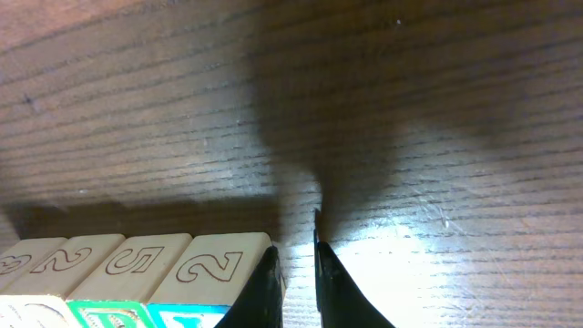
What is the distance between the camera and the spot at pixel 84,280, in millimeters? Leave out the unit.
96

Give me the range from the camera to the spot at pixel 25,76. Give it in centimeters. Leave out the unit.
9.3

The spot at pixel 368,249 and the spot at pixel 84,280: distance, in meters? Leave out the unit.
0.093

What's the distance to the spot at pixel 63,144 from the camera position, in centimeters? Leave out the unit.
10.3

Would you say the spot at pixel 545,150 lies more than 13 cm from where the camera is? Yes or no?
no

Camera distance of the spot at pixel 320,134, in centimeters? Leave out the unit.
8.3

